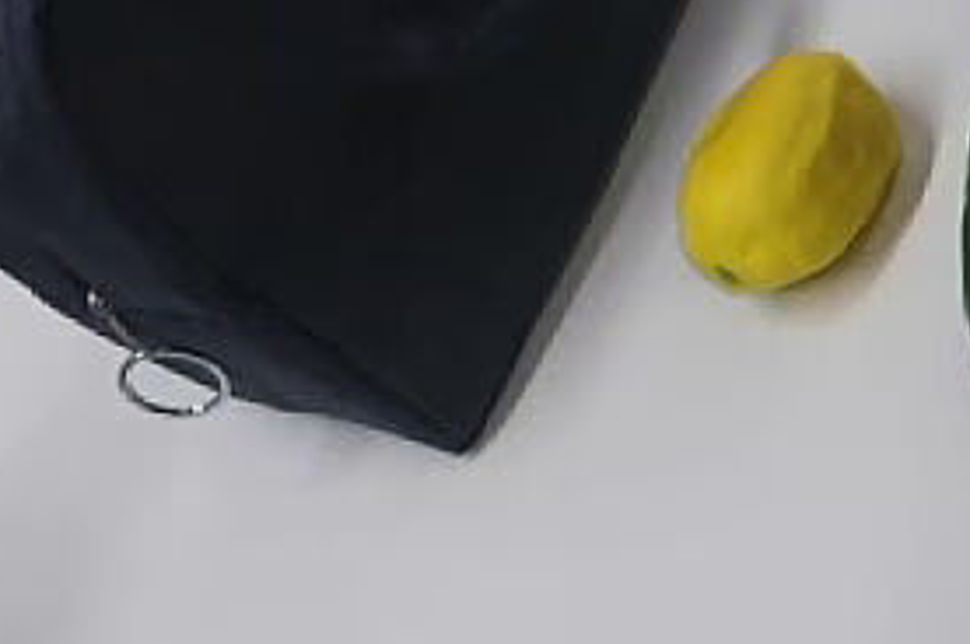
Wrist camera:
### In the real world, how wide is the lemon seen at column 793, row 162 (centimetres)? Format: JSON
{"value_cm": 6.2}

